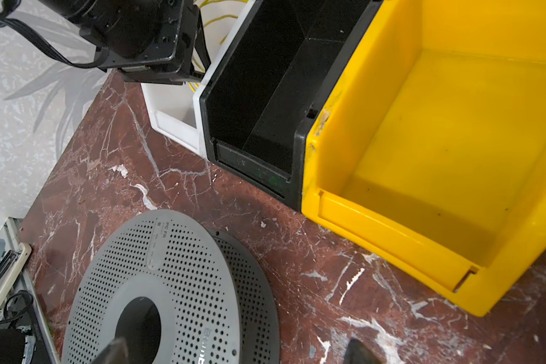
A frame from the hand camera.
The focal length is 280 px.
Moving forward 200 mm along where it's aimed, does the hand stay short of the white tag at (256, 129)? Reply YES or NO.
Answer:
Can't see any white tag
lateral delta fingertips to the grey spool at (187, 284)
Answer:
32 mm left
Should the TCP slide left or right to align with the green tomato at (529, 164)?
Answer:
Not in view
